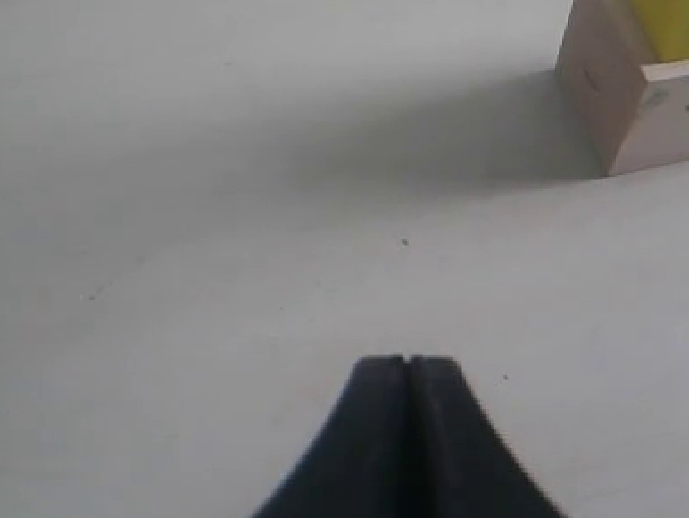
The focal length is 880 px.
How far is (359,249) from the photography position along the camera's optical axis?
44.0 centimetres

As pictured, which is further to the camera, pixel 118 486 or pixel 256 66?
pixel 256 66

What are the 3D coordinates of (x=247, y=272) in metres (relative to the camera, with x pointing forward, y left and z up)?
(0.435, 0.047, -0.006)

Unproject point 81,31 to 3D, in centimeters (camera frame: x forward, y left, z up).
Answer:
(51.5, 15.2, 13.2)

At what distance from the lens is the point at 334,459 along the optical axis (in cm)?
9.0

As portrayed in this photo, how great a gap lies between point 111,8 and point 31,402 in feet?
0.79

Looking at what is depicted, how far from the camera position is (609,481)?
0.38 m

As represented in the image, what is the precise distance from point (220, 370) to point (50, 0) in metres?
0.26

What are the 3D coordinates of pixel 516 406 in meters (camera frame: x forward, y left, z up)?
(0.398, -0.078, -0.066)

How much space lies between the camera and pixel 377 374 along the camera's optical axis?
0.362 ft

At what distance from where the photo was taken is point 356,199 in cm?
45.4

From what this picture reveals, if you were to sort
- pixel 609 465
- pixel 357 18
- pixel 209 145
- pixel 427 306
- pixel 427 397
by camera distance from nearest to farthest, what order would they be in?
pixel 427 397 < pixel 609 465 < pixel 427 306 < pixel 209 145 < pixel 357 18

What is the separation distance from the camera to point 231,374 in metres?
0.41

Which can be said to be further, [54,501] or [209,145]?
[209,145]

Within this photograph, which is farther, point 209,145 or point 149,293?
point 209,145

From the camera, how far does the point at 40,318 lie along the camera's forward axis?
0.43 m

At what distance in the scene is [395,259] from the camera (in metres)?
0.44

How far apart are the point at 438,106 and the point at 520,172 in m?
0.06

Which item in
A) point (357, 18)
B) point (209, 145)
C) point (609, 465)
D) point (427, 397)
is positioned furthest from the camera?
point (357, 18)

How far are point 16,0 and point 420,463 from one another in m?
0.51

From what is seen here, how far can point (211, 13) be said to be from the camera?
20.45 inches

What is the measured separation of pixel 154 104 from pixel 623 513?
314 millimetres

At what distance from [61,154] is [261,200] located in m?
0.11
